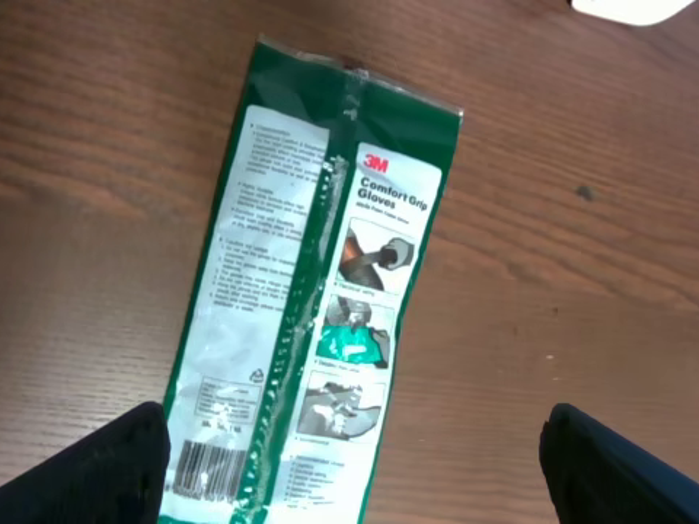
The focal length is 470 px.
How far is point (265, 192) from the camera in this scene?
27.4 cm

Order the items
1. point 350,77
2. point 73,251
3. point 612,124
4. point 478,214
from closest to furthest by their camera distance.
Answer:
1. point 73,251
2. point 350,77
3. point 478,214
4. point 612,124

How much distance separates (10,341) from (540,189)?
347 mm

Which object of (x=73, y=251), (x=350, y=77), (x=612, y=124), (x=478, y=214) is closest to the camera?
(x=73, y=251)

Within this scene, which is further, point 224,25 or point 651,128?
point 651,128

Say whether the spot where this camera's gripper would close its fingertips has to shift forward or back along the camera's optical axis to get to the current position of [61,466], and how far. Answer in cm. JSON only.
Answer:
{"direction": "back", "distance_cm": 2.7}

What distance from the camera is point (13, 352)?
250 mm

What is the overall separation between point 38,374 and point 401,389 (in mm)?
213

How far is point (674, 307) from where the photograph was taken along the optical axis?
1.275 ft

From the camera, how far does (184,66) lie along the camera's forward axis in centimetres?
27.1

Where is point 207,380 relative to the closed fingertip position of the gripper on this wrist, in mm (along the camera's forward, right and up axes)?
(174, -80, -34)

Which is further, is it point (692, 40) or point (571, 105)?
point (692, 40)

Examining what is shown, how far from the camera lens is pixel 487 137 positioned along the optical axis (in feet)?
1.086

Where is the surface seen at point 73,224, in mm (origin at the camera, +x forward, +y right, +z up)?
(257, -150, 20)

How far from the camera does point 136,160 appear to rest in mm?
265

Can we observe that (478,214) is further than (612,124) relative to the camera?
No

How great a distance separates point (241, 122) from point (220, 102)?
0.018m

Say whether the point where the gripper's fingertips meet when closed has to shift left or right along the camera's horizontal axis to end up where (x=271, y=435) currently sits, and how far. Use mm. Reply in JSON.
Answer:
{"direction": "left", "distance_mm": 45}

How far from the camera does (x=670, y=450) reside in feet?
1.285

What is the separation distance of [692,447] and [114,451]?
480 millimetres

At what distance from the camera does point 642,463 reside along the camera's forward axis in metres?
0.067

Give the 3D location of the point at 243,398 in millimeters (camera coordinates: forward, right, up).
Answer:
(274, -61, -79)

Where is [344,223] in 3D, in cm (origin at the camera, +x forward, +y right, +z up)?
(28.4, -0.3, 2.3)

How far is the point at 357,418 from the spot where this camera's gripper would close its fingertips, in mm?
207

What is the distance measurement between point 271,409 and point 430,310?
12.2 centimetres

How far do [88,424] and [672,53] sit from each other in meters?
0.498

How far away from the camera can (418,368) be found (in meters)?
0.320
